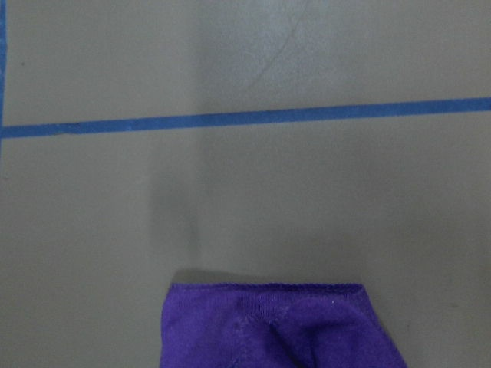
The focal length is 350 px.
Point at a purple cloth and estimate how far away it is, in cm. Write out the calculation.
Pixel: (219, 325)
Edges: (162, 325), (380, 325)
Size in the image = 380 − 162 = 218 px
Real size ≈ 14.4 cm
Depth = focal length × real size ÷ size in the image = 350 × 14.4 ÷ 218 = 23.1 cm
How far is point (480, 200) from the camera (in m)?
0.24
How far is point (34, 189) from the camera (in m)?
0.28
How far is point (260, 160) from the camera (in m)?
0.26
